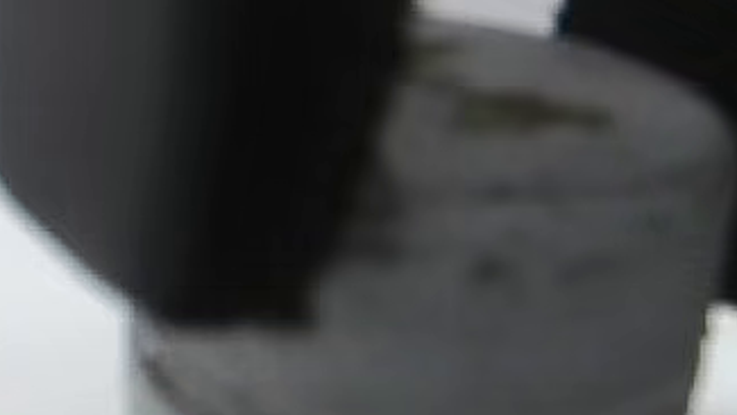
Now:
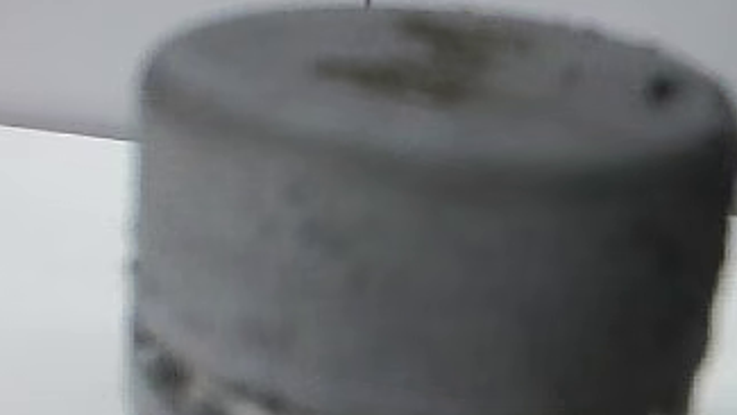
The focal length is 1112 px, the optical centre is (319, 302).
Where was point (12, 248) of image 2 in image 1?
[14, 243]
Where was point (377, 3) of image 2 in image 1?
hidden
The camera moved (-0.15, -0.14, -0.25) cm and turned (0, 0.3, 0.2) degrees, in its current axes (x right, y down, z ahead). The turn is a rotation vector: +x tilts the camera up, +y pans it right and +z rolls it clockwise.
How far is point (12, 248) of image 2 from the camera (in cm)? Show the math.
Match in image 1: (14, 243)
Lens distortion: small
Without the rotation = (14, 243) rotated by (0, -0.3, -0.2) degrees = (8, 244)
Parallax in x = 8 - 12 = -4 px, too small to triangulate
Estimated depth ≈ 53.7 cm
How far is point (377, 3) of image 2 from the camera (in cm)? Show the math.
Match in image 1: hidden, so can't triangulate
Estimated depth ≈ 63.3 cm
